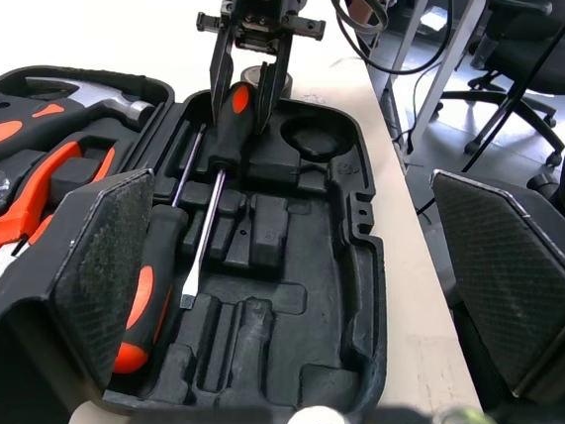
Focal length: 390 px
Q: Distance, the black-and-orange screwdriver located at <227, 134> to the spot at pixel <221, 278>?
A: Around 9.8 cm.
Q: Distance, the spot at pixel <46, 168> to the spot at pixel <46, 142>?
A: Around 3.8 cm.
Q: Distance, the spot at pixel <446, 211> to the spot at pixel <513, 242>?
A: Around 2.5 cm.
